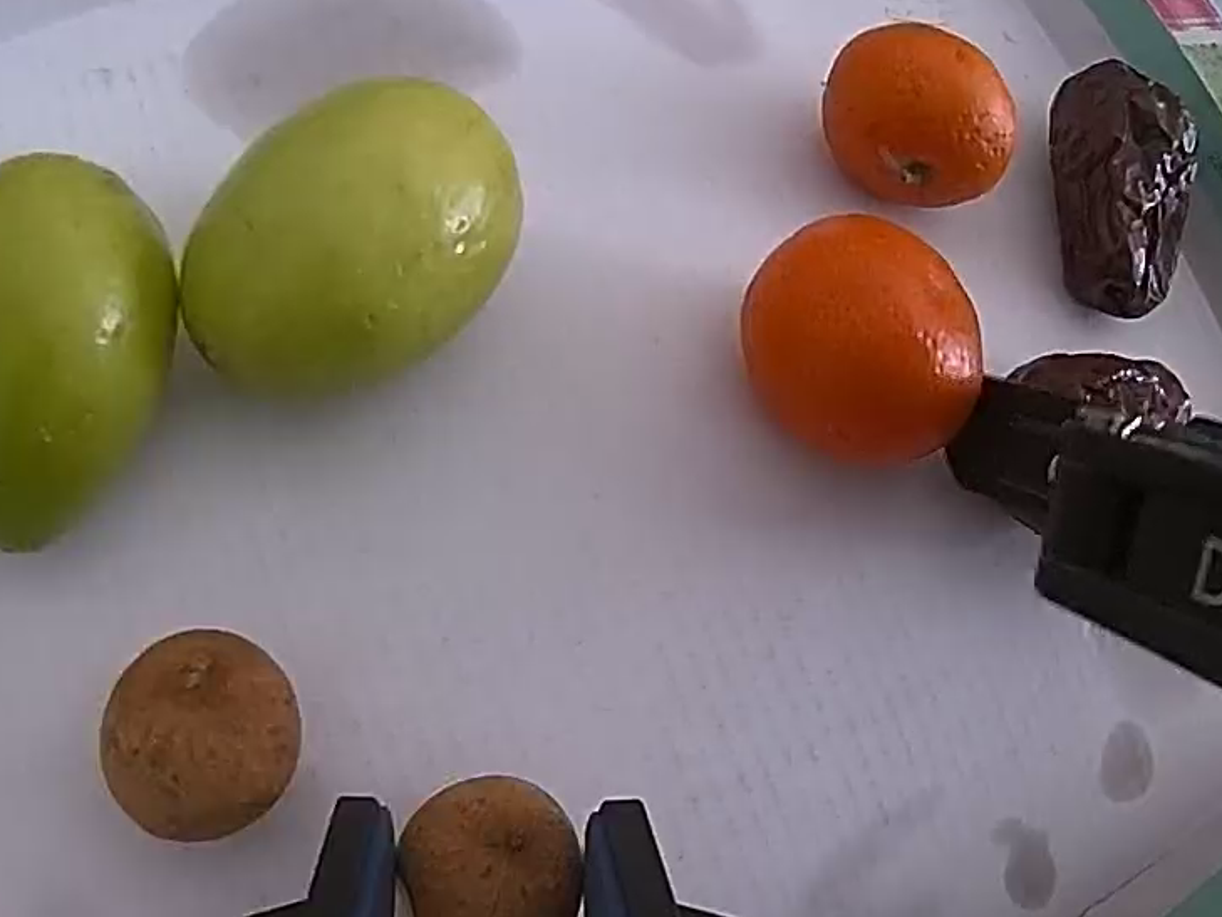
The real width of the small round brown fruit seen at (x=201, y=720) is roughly 24 millimetres.
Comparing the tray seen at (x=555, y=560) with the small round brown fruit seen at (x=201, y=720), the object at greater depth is the tray.
